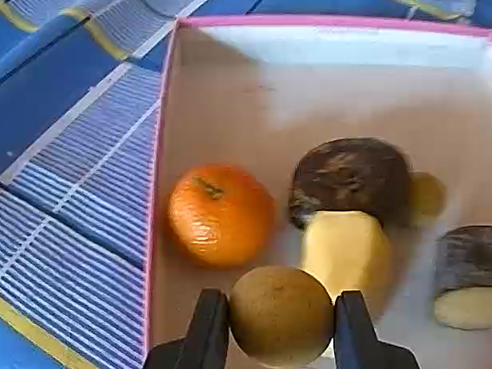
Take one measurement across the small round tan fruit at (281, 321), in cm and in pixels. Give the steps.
Physical size ≈ 2.5 cm
Opposite edges: (281, 266), (281, 367)
Size in pixels = 367 - 266 = 101 px
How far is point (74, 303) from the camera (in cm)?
17.3
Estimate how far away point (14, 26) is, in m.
0.288
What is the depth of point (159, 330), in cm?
15.3
